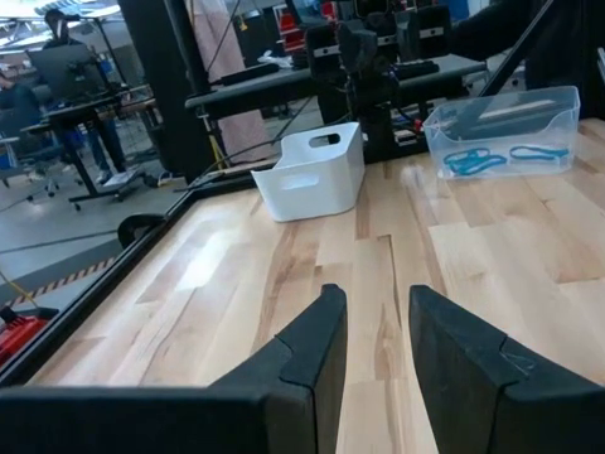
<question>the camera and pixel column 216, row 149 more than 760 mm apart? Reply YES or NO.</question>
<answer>YES</answer>
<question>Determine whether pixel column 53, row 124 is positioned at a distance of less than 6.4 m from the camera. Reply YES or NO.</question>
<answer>YES</answer>
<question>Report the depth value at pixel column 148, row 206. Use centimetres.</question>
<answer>Roughly 395.6 cm.</answer>
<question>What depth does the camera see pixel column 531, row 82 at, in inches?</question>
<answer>About 26.3 in.</answer>
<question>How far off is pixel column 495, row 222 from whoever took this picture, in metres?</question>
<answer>It's roughly 0.429 m from the lens.</answer>
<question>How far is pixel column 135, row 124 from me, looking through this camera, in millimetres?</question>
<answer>5445 mm or so.</answer>
